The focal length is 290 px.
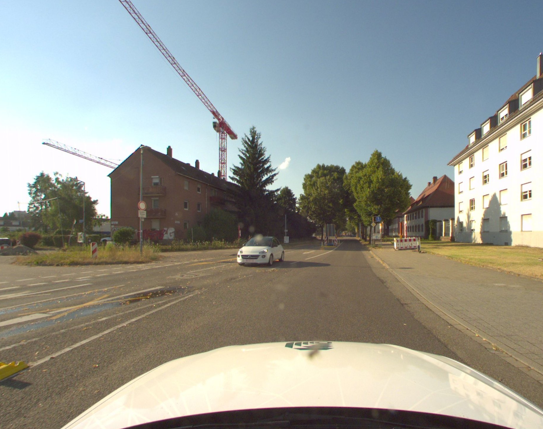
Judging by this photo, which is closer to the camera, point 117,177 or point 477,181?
point 477,181

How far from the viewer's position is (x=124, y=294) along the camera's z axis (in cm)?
792

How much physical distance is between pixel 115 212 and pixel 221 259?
90.1 feet

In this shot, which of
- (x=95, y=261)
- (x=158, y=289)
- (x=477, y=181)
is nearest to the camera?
(x=158, y=289)

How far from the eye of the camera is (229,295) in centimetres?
729

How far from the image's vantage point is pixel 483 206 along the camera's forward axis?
3066 centimetres

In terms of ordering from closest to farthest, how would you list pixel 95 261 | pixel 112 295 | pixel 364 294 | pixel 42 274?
pixel 364 294 → pixel 112 295 → pixel 42 274 → pixel 95 261

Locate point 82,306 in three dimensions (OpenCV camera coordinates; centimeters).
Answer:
(-407, 200, 664)

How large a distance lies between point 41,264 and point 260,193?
29633 mm

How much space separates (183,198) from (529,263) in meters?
37.0

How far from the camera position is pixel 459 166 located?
38.2m

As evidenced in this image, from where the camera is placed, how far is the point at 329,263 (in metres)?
15.6

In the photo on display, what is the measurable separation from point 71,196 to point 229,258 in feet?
171

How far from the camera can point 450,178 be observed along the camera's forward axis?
58.1 m

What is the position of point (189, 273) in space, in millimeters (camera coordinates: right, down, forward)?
(-3286, 2389, 12003)

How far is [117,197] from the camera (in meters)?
40.3

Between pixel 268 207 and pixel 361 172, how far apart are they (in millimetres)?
15977

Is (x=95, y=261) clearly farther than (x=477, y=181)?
No

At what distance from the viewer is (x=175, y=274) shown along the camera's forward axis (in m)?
12.0

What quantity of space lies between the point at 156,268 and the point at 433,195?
191 ft

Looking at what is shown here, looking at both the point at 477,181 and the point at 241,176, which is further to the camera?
the point at 241,176

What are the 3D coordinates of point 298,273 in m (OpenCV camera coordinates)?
(1.12, 2.33, 11.29)

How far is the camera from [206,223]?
41126 mm
